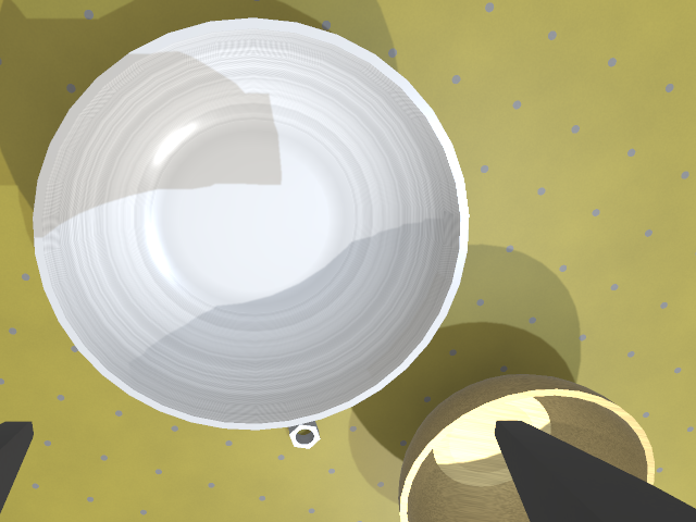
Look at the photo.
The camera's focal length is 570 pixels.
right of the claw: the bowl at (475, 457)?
yes

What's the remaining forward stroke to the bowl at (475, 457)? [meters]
0.123 m

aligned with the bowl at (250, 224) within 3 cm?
yes

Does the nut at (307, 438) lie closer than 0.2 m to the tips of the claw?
yes

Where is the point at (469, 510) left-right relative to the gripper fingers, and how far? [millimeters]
right by 98 mm

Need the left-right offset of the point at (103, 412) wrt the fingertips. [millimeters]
left by 76 mm

